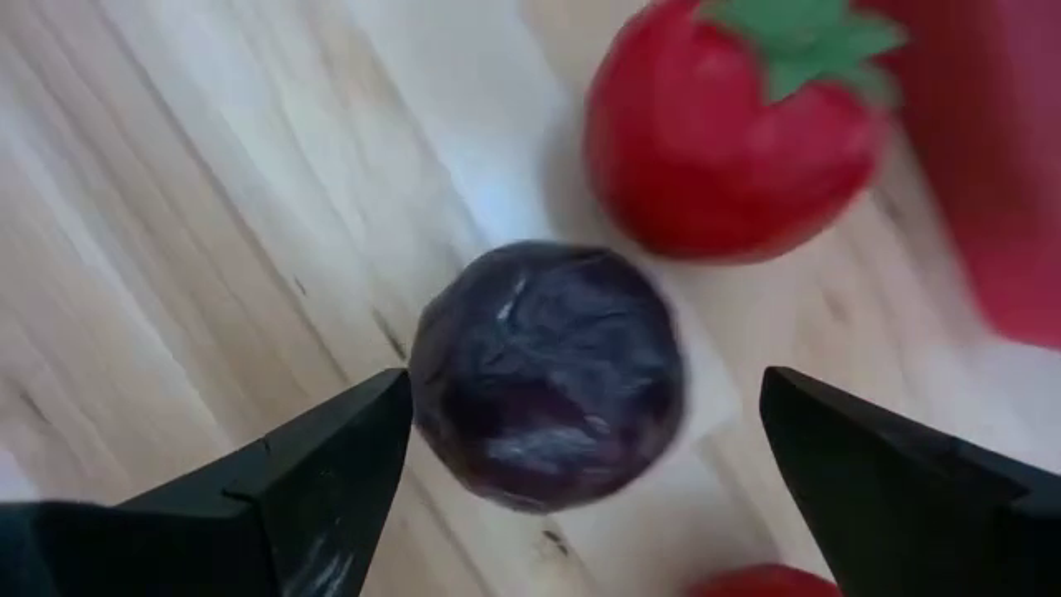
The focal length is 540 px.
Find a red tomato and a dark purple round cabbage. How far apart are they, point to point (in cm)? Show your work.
Red tomato: pixel (726, 171), depth ~ 10.9 cm
Dark purple round cabbage: pixel (547, 359), depth ~ 10.7 cm
Difference in the image plane ~ 5.2 cm
Depth difference = 10.9 - 10.7 = 0.2 cm
Total distance = sqrt(difference in the image plane**2 + depth difference**2) = sqrt(5.2**2 + 0.2**2) = 5.2 cm
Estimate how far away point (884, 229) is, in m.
0.18
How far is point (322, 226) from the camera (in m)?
0.15
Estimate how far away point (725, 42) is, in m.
0.11
